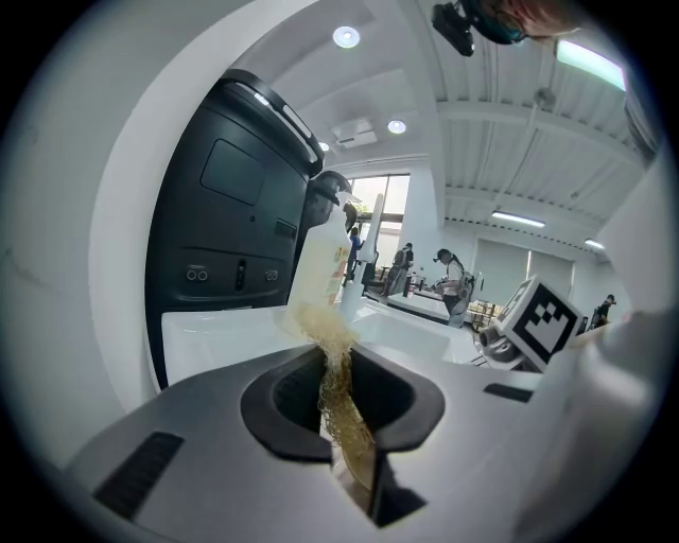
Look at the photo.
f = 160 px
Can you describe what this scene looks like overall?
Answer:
A fisheye view looks past a grey gripper toward a pale, bristly or fibrous item, with a whitish bottle and a large black panel behind it. Beyond that is a bright white room with ceiling lights, windows and several people standing around work areas.
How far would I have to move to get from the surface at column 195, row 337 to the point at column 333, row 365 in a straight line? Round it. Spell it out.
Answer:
twenty-three centimetres
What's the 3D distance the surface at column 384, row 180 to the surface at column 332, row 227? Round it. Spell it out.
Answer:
six hundred twenty-eight centimetres
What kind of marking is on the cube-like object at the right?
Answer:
It has a black-and-white square marker pattern, like a blocky code.
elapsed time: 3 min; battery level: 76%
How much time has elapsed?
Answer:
3 minutes have elapsed.
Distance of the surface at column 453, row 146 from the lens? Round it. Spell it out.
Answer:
one hundred seventy-five centimetres
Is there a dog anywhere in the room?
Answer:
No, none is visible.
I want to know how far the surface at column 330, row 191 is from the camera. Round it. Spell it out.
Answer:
eighty-four centimetres
